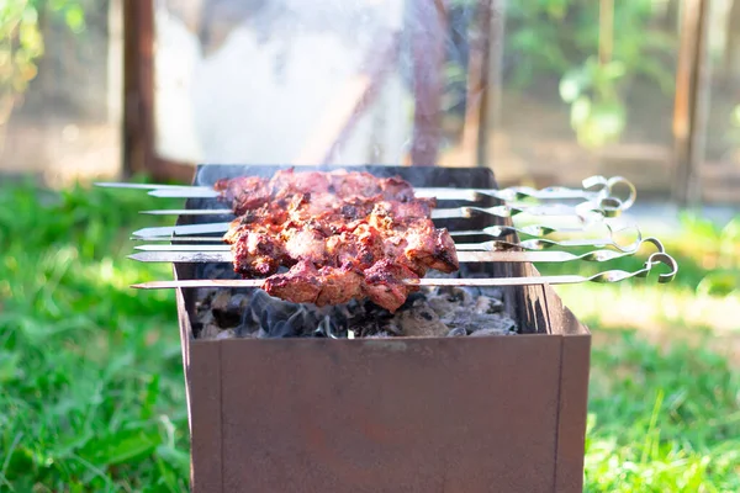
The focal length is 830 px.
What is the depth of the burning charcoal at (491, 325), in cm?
226.2
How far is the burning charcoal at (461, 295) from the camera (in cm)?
252.5
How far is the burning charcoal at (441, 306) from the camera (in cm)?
242.8
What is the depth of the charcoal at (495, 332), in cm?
219.3
